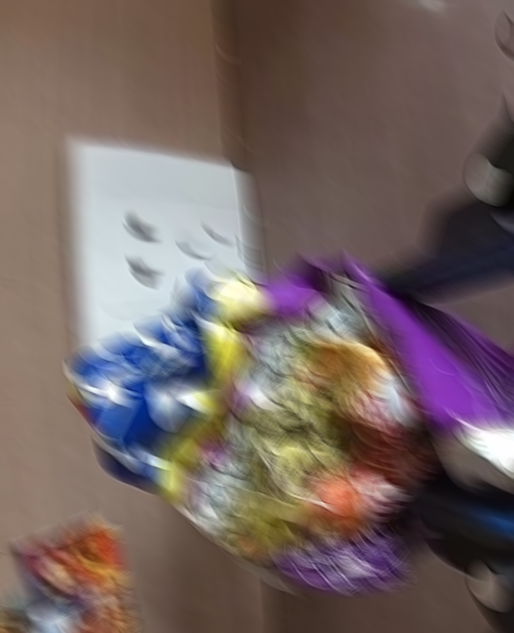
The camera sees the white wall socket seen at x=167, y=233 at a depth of 8.6 inches.
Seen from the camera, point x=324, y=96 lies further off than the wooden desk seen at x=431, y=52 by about 1.5 inches.
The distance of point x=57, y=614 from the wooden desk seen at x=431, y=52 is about 10.7 inches.
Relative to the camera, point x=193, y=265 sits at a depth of 8.9 inches.
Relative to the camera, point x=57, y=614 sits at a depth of 6.8 inches.
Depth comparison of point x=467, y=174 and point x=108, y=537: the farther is point x=108, y=537.
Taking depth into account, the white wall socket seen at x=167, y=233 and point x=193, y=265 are 0.7 inches apart.
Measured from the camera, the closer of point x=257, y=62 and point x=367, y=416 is point x=367, y=416.
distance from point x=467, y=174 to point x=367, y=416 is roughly 4.3 inches
